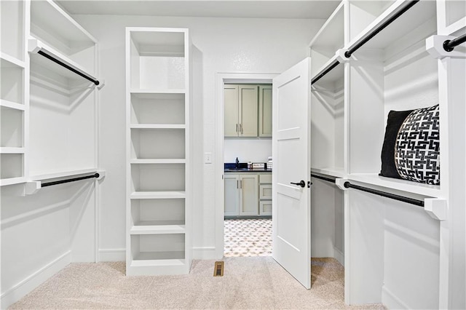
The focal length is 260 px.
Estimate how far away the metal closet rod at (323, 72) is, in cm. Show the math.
Edge pixels: (310, 83), (338, 60)
Actual size ≈ 31.8 cm
Apparent size = √((338 - 310)² + (83 - 60)²) = 36 px
Depth = focal length × actual size / apparent size = 260 × 31.8 / 36 = 229.7 cm
